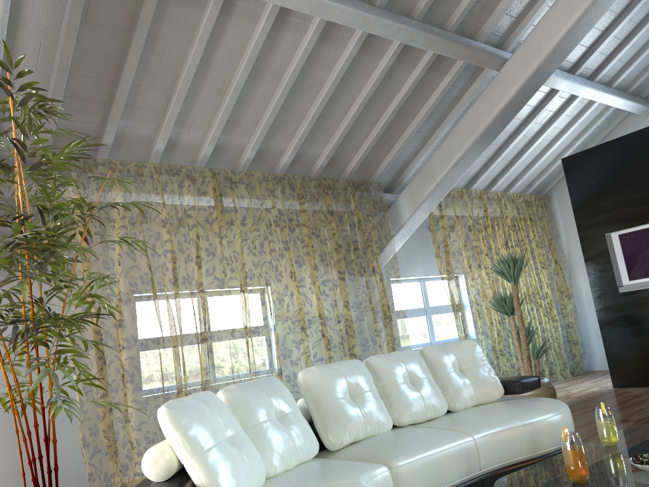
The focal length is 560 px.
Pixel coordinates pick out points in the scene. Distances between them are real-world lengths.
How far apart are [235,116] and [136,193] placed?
516 cm

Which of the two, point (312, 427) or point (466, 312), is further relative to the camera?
point (466, 312)

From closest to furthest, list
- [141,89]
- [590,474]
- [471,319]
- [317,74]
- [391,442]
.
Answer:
1. [590,474]
2. [391,442]
3. [141,89]
4. [317,74]
5. [471,319]

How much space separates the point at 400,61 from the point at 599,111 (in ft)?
11.7

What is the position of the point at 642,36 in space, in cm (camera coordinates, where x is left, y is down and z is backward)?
(-356, -232, -629)

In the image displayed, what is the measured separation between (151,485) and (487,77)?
16.4 ft

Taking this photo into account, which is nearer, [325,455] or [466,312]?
[325,455]

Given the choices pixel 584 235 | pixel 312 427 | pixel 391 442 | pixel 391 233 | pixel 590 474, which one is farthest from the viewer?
pixel 391 233

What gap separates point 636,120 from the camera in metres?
7.44

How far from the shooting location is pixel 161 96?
434 cm

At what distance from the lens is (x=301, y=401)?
2.99 meters

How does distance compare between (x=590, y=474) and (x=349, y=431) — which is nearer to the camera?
(x=590, y=474)

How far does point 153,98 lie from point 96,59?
534mm

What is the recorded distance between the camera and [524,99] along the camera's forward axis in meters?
5.31

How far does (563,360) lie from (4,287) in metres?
18.2

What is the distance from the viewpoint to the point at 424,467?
252cm

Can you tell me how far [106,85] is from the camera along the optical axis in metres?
4.07

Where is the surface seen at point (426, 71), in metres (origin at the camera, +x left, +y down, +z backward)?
(-0.96, -1.63, -5.32)

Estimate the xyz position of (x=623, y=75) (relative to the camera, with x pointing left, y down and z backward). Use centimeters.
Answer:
(-355, -199, -666)

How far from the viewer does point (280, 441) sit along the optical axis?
2480mm

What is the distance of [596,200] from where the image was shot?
20.3ft

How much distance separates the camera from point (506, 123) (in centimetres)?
552

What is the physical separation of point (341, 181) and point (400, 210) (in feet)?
15.5
